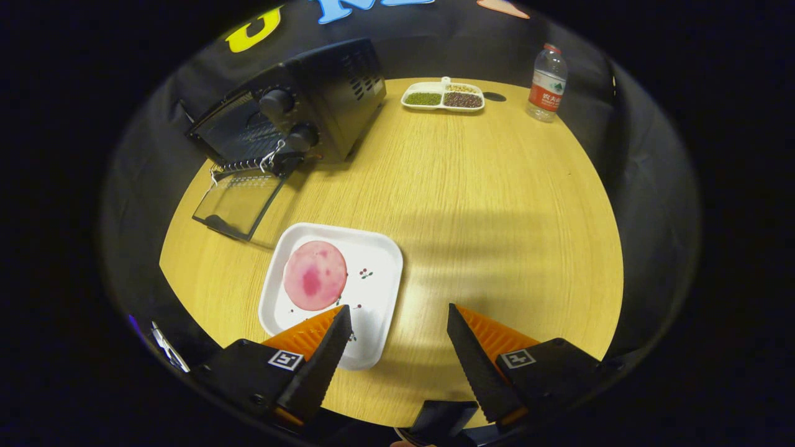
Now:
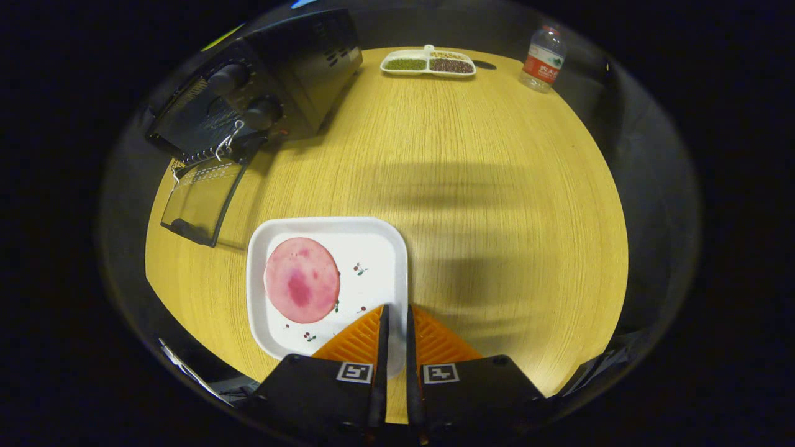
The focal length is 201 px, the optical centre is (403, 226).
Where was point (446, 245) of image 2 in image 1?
[440, 257]
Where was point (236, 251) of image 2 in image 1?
[265, 250]
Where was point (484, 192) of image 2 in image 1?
[476, 215]
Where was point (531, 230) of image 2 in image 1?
[516, 247]
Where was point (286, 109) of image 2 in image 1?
[322, 137]
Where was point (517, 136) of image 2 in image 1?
[513, 167]
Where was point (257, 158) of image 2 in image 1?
[293, 175]
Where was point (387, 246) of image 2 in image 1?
[390, 260]
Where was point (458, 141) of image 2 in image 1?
[460, 173]
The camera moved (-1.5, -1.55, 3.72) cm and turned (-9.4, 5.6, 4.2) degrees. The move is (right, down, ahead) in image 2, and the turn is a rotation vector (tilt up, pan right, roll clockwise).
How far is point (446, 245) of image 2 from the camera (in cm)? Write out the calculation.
Match in image 1: (440, 257)
Lens distortion: small
Without the rotation = (440, 257) rotated by (9.4, -5.6, -4.2) degrees = (421, 222)
Shift in x = 421 − 446 = -25 px
Pixels from centre = 421 − 403 = 18 px
Depth = (focal length × move right − pixels from centre × move ahead) ÷ shift = (201 × (-1.5) − 18 × 3.72) ÷ (-25) = (-301.5 − 66.96) ÷ (-25) = -368.46 ÷ (-25) = 14.7 cm
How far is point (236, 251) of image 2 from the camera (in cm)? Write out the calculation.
Match in image 1: (265, 250)
Lens distortion: too large to triangulate
Estimated depth ≈ 16.6 cm
